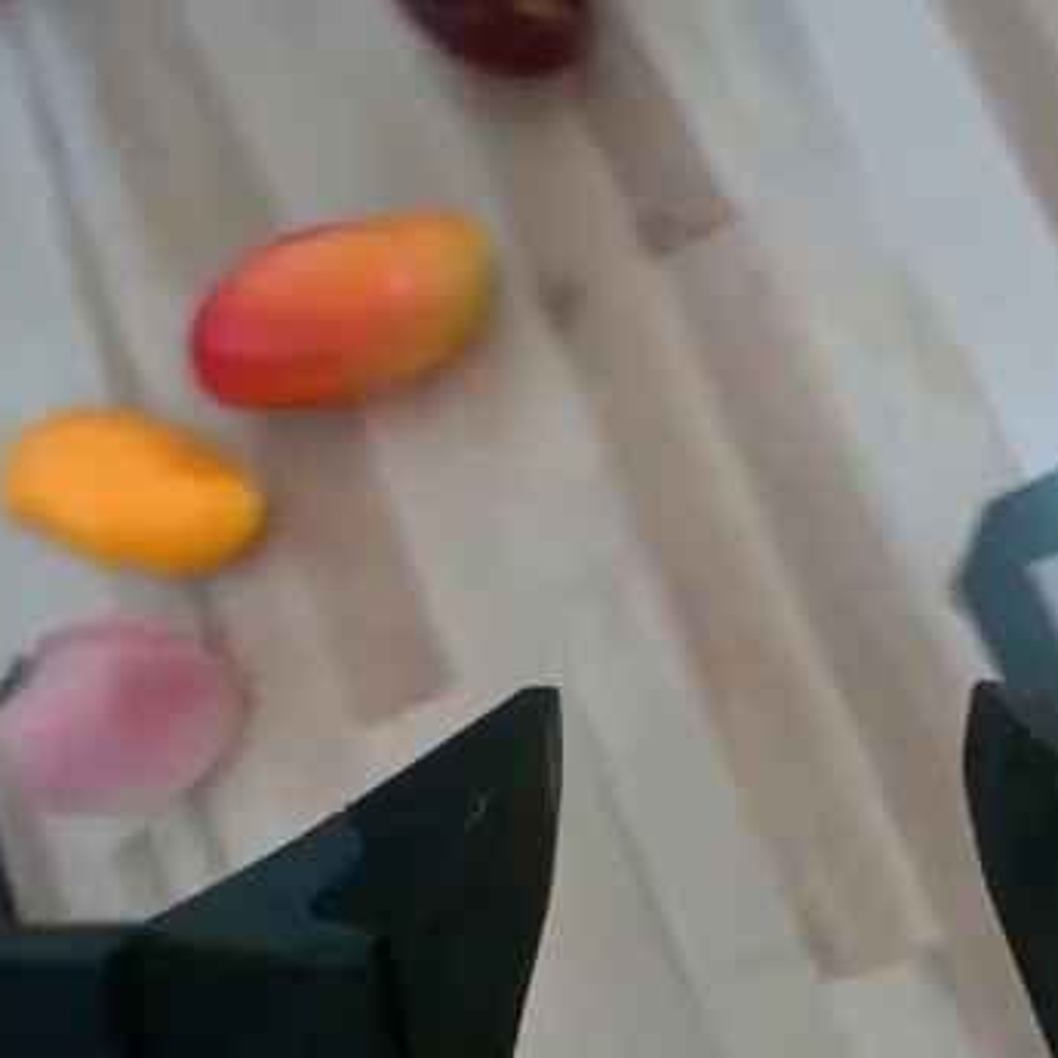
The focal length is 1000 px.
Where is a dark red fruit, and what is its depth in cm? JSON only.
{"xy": [533, 44], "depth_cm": 35.9}
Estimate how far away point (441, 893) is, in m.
0.062
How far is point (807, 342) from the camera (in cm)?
36.6
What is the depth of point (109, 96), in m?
0.459
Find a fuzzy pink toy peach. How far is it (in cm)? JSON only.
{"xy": [118, 696], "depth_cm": 35.5}
